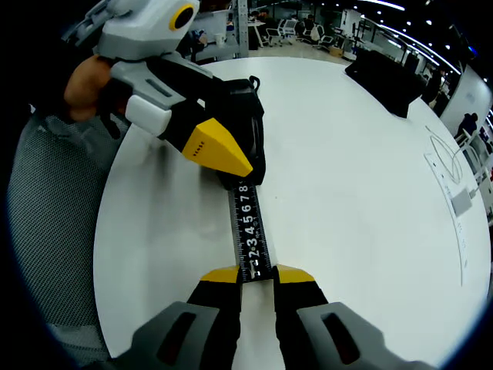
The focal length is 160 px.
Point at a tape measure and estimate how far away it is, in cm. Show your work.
Location: (249, 234)
Endpoints: (233, 234), (263, 228)
Apparent size = sqrt((263 - 233)^2 + (234 - 228)^2) = 31 px
True size ≈ 2.3 cm
Distance = focal length * true size / apparent size = 160 * 2.3 / 31 = 11.9 cm
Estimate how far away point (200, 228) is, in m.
0.143
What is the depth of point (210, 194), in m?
0.160
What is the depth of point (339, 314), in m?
0.046
